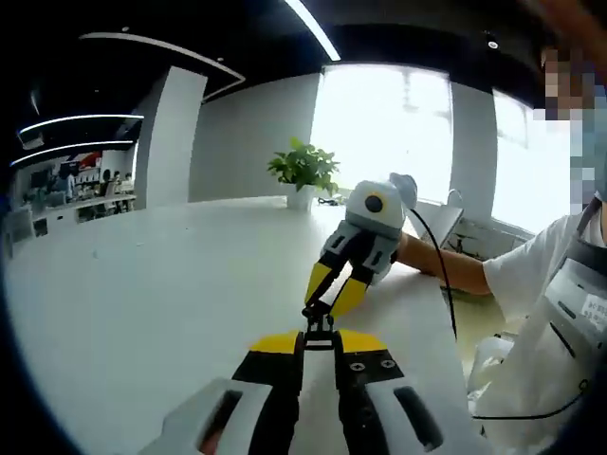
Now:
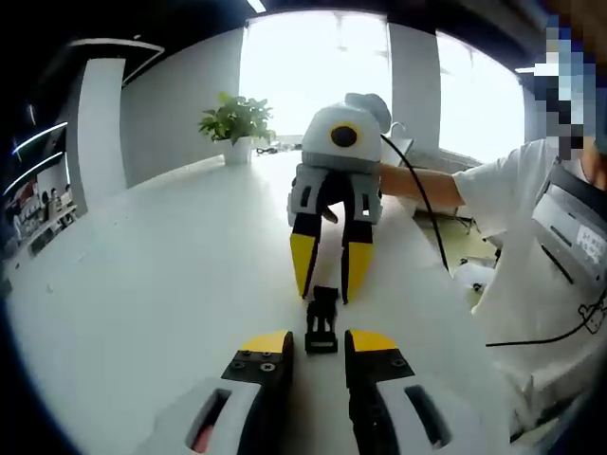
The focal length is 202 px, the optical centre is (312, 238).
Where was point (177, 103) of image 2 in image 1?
[251, 135]
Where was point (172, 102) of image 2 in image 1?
[246, 133]
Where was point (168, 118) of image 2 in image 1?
[240, 146]
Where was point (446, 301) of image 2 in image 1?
[440, 357]
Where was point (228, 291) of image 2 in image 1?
[263, 306]
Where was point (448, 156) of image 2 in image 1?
[499, 227]
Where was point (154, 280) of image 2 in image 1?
[204, 281]
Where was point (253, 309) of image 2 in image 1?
[278, 323]
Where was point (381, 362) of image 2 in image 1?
on the gripper
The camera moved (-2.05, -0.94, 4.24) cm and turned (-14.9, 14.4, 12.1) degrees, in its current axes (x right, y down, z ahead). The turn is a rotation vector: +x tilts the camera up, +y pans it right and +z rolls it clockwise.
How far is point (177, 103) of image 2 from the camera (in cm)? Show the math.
Match in image 1: (251, 135)
Lens distortion: too large to triangulate
Depth by eye ~ 179.6 cm
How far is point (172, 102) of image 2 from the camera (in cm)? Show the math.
Match in image 1: (246, 133)
Lens distortion: too large to triangulate
Depth by eye ~ 177.5 cm
